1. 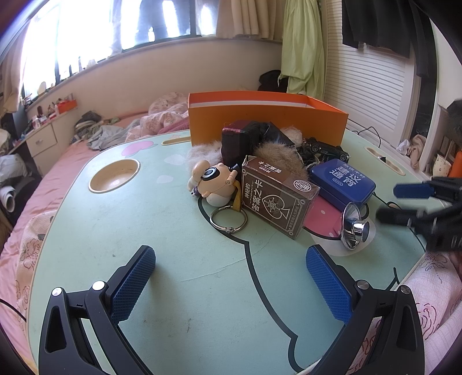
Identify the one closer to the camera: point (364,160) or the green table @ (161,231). The green table @ (161,231).
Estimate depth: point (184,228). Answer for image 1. Approximately 13.4 centimetres.
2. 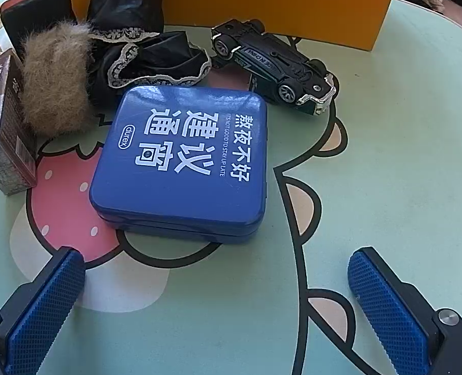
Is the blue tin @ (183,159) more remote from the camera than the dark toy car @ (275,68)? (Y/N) N.
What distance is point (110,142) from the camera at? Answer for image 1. Approximately 78.6 centimetres.
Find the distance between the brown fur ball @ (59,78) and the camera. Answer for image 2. Approximately 11.7 centimetres.
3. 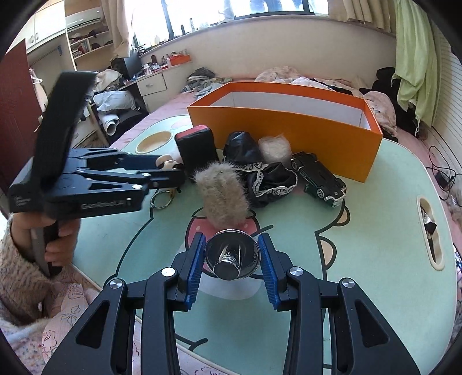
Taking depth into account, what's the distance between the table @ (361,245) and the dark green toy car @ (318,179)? Approximately 7.4 centimetres.
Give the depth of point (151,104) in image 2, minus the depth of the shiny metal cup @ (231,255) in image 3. 2.5 centimetres.
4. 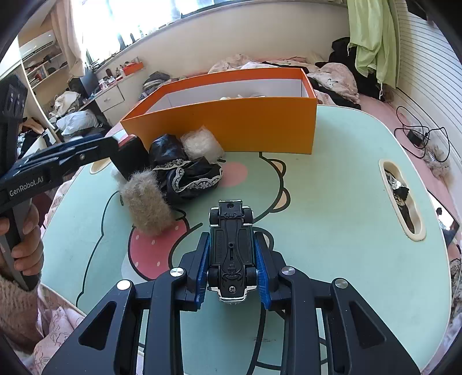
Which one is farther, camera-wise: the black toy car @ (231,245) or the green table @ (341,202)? The green table.
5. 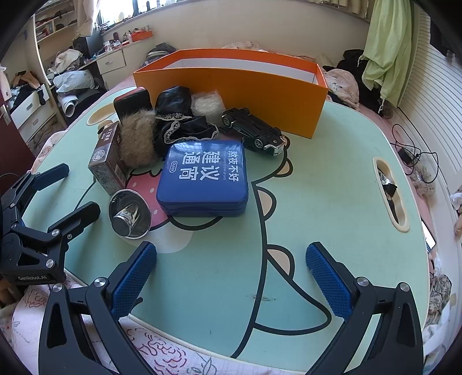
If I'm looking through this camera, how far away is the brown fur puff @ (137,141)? Approximately 13.4 centimetres.
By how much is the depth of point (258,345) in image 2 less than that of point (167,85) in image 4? 15.8 centimetres.
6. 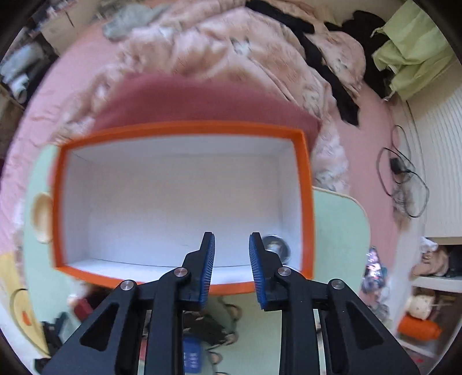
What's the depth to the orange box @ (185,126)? Approximately 12.6 centimetres.
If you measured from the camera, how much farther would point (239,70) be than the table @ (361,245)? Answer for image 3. Approximately 115.5 centimetres.
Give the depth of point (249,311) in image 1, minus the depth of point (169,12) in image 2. -9.4 centimetres.
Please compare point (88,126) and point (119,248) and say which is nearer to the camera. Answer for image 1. Point (119,248).
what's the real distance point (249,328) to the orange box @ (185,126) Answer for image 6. Approximately 22.7 centimetres.
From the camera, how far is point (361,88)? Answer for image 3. Approximately 74.2 centimetres.
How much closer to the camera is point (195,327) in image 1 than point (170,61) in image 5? 15.0 centimetres.
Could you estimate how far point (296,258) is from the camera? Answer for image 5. Approximately 10.8 centimetres.
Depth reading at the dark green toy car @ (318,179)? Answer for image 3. Approximately 15.0 centimetres.
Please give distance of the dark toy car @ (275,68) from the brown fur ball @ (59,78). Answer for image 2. Approximately 9.9 centimetres.
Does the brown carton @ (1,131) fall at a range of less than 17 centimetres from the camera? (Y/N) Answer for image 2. Y.
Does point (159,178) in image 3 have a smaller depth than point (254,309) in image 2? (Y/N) N.
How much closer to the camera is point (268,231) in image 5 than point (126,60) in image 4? 104.5 centimetres.
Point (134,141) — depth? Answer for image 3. Approximately 33.5 centimetres.
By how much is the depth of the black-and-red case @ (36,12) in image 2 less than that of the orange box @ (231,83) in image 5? 4.5 centimetres.
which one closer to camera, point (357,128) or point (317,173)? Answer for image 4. Point (317,173).
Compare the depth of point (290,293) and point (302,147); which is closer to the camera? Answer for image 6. Point (290,293).
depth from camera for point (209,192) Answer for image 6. Approximately 17.7 centimetres.
